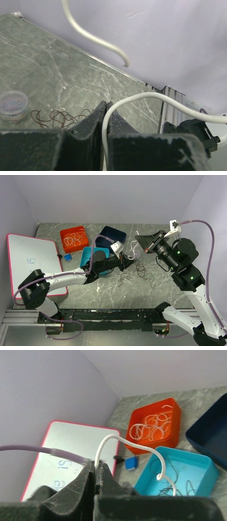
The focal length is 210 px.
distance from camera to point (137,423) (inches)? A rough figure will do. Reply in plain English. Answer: Point (137,423) sits about 33 inches away.
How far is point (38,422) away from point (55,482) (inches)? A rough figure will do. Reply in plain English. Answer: approx 10 inches
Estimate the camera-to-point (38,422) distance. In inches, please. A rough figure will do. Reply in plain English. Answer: Close to 33 inches.
